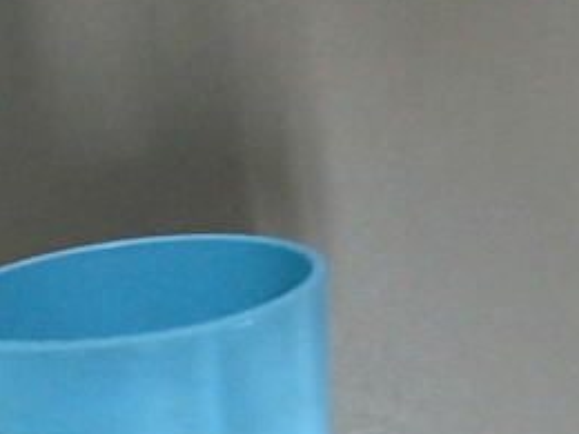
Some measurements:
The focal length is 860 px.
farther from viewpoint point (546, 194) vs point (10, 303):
point (546, 194)
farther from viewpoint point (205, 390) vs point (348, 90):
point (348, 90)
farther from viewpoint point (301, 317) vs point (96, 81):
point (96, 81)
